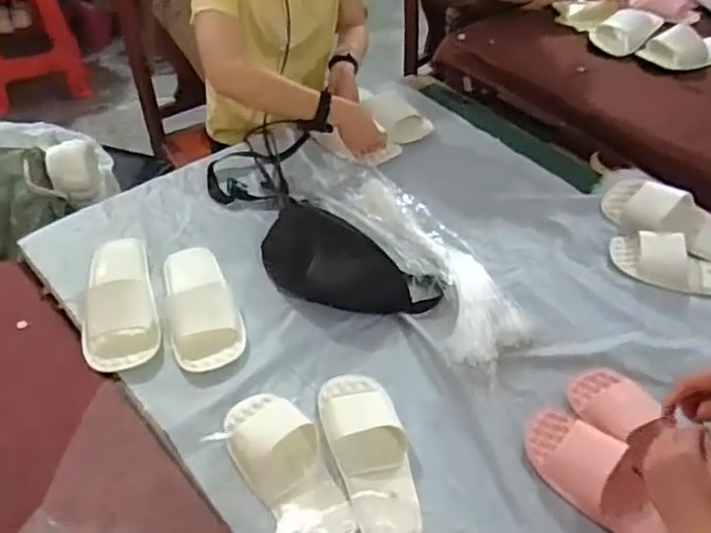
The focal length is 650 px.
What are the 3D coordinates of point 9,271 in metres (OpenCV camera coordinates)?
(-0.529, 0.007, 0.986)

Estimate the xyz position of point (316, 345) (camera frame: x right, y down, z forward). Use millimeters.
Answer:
(-55, 111, 910)

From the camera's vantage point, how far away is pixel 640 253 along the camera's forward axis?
1.021 m

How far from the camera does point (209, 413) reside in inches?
31.99

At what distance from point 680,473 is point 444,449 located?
0.257 meters

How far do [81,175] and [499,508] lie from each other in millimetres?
868

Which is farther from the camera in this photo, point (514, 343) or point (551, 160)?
point (551, 160)

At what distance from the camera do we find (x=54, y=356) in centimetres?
87.4

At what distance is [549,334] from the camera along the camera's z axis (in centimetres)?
93.2

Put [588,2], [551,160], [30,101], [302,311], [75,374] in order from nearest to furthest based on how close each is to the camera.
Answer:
1. [75,374]
2. [302,311]
3. [551,160]
4. [588,2]
5. [30,101]

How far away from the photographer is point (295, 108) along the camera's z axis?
1.097 metres

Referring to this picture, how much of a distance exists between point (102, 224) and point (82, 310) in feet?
0.582

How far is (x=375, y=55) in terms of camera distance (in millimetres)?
2688

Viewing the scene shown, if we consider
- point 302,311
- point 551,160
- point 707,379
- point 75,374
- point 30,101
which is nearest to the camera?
point 707,379

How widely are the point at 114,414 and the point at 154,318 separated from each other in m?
0.232

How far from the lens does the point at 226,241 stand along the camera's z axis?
1018 millimetres

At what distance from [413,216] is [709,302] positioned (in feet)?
1.514

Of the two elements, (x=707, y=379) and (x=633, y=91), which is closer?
(x=707, y=379)

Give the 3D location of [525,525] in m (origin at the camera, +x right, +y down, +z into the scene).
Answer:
(0.195, 0.299, 0.747)

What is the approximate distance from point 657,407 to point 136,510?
0.602m

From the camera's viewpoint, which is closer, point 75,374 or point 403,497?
point 403,497

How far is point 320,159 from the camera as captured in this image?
1152 mm

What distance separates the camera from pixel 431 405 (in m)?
0.838
